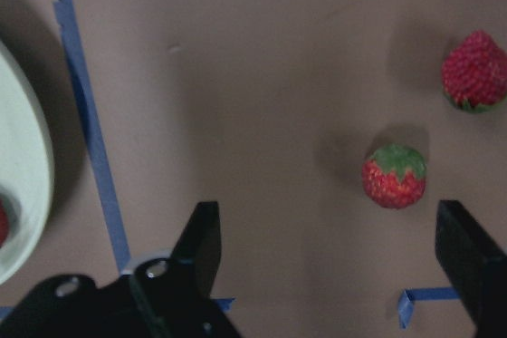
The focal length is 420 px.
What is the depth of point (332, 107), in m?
0.22
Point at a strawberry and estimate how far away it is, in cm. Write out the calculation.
Pixel: (395, 170)
Edges: (362, 176), (425, 176)
Apparent span = 425 − 362 = 63 px
True span ≈ 3.0 cm
Distance = focal length × true span ÷ apparent span = 420 × 3.0 ÷ 63 = 20.0 cm
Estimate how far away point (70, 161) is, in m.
0.23
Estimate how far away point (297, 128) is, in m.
0.22
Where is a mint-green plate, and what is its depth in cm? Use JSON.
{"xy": [27, 163], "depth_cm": 21.3}
